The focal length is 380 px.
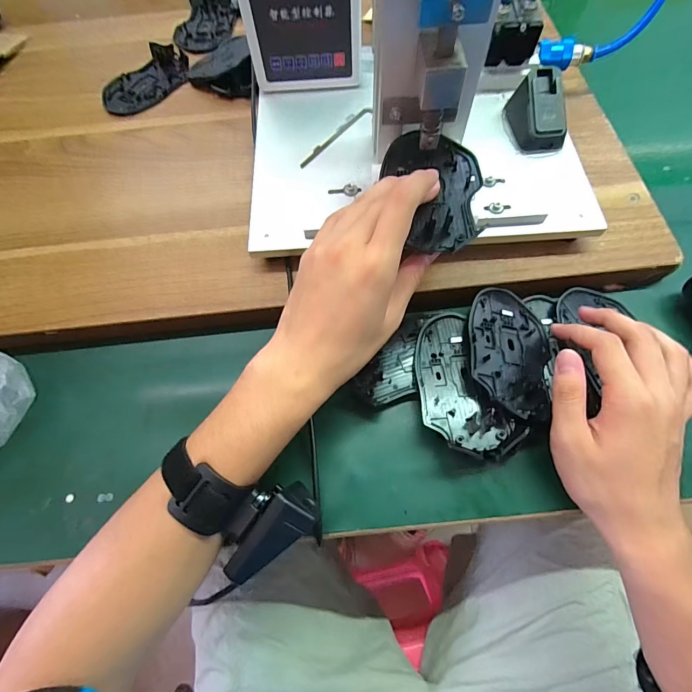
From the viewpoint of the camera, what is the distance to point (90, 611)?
0.22 meters

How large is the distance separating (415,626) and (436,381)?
45.3 cm

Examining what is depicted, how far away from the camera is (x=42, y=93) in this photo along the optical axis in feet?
1.49

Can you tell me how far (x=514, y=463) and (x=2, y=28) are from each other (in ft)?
2.77

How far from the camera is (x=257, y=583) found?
15.45 inches

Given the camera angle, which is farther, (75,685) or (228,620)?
(228,620)

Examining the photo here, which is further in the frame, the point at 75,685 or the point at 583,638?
the point at 583,638

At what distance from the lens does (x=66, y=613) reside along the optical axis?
0.721 ft

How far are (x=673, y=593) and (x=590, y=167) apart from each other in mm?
361

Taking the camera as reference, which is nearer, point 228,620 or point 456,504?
point 456,504

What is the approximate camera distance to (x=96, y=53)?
47.9 centimetres

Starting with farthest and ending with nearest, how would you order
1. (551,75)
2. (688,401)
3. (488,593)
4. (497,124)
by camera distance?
(488,593)
(497,124)
(551,75)
(688,401)

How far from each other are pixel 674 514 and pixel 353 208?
0.938 ft

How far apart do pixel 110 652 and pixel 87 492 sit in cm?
12.0

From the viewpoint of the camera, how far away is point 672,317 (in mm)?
335

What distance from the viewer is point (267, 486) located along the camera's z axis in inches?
10.68

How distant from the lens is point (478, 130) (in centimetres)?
36.8

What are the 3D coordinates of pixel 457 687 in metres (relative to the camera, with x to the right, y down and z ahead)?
(0.111, 0.340, 0.374)

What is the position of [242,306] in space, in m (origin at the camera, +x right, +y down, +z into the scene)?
(-0.090, -0.035, 0.327)

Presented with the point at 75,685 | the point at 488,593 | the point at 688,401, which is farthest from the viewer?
the point at 488,593

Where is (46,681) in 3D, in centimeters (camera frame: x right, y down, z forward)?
(-16.8, 18.8, 21.0)

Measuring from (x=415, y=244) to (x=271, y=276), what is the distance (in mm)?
137

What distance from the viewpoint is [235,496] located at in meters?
0.23
